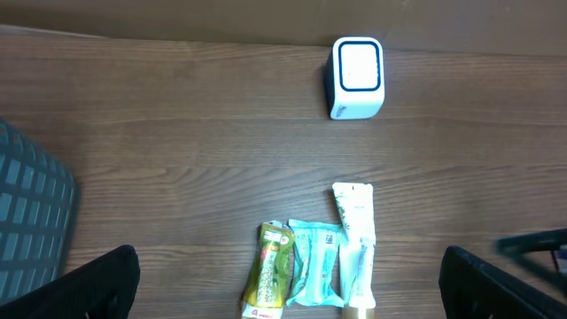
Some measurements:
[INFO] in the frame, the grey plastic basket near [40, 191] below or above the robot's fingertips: above
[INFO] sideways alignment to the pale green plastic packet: right: 51 mm
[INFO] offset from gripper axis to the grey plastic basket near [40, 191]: left: 287 mm; down: 108 mm
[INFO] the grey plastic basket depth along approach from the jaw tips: 212 mm
